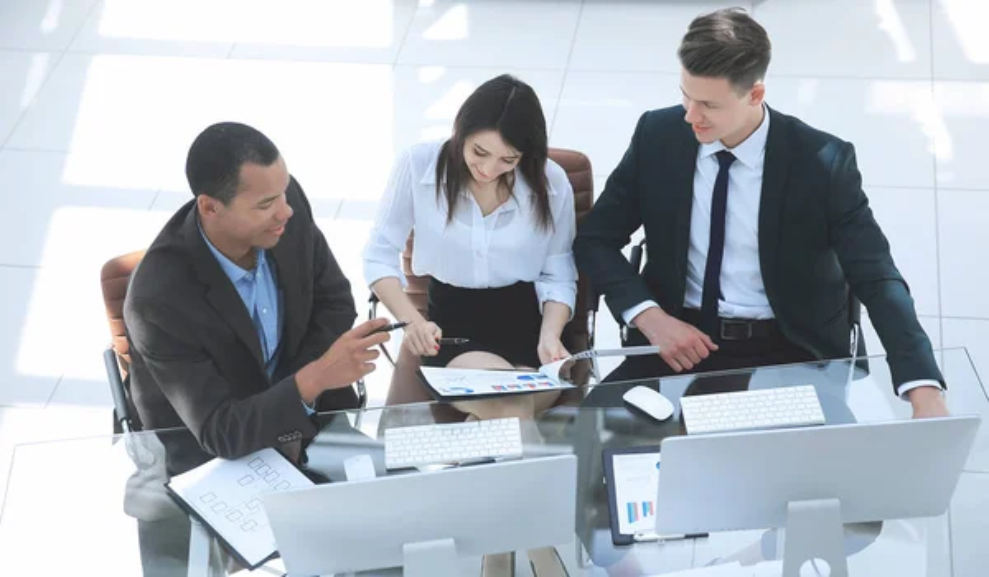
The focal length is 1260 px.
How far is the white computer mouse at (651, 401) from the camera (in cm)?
274.8
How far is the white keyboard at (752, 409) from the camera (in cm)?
270.5
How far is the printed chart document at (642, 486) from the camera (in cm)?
250.8
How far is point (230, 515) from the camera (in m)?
2.508
